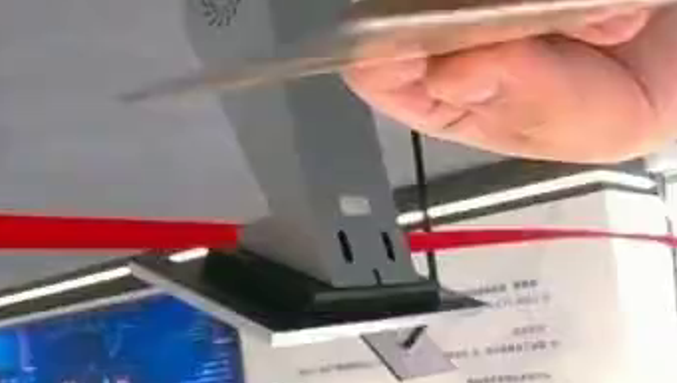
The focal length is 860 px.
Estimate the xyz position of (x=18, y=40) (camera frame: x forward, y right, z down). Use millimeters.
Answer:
(2671, -960, -450)

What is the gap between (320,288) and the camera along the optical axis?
116.7 cm

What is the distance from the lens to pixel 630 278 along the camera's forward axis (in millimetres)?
5260

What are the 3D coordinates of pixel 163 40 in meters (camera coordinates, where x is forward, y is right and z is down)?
(2.796, -0.551, -0.474)

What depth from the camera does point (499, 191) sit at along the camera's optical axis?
5586 mm

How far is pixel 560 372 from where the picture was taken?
17.340ft

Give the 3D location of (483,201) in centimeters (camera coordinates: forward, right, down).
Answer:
(563.6, 95.7, 7.1)

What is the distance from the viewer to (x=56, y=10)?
8.213ft

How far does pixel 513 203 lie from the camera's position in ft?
18.153

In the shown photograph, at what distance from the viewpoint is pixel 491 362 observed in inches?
218.29

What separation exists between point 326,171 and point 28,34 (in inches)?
67.15

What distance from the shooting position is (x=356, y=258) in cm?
123.1

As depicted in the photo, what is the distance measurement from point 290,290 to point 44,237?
374mm

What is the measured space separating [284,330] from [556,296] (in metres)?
4.552

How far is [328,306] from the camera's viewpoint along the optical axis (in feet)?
3.767
